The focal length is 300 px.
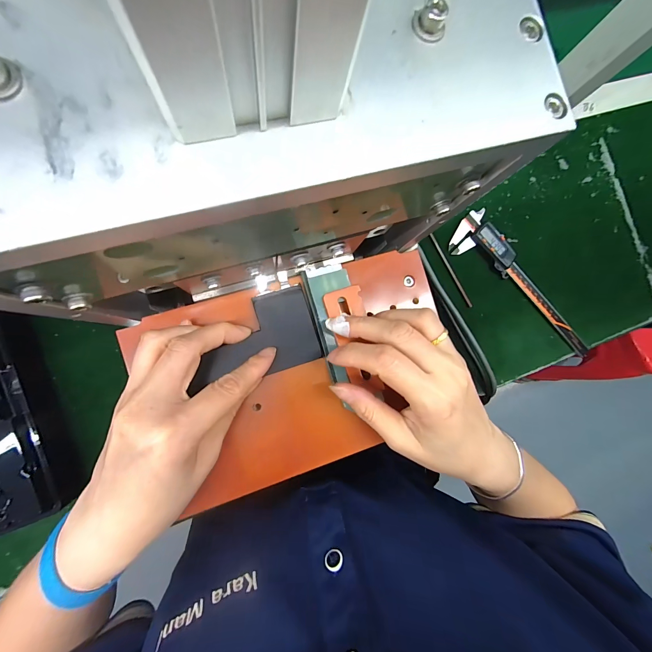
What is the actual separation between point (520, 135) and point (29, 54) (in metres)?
0.153

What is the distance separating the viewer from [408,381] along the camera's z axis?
0.171m

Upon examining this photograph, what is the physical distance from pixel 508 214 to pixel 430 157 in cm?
35.6

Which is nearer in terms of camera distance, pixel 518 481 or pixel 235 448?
pixel 235 448

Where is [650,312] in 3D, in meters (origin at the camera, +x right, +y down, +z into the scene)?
(0.441, -0.018, 0.410)

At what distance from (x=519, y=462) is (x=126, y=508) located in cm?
27.3

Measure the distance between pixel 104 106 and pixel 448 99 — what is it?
109mm

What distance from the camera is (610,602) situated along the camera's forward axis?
18.8 cm

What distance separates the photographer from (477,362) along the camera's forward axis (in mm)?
354

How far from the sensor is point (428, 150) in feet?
0.331

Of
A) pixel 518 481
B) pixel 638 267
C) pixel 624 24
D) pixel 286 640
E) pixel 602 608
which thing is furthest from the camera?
pixel 638 267

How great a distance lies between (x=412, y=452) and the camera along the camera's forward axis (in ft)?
0.641

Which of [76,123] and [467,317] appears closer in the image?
[76,123]

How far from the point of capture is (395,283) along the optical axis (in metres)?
0.241

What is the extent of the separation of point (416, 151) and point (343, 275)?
0.414ft

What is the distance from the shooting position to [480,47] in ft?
0.353

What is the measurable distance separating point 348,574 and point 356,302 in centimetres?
17.3

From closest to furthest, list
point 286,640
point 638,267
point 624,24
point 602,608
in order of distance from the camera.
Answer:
point 286,640
point 602,608
point 624,24
point 638,267

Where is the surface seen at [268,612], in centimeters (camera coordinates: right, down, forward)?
(-3.2, 16.0, 16.9)

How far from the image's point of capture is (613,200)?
0.408m

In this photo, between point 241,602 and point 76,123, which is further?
point 241,602

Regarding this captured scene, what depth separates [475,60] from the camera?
10.7 cm

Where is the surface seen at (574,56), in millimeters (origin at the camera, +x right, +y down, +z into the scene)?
(265, -287, 321)
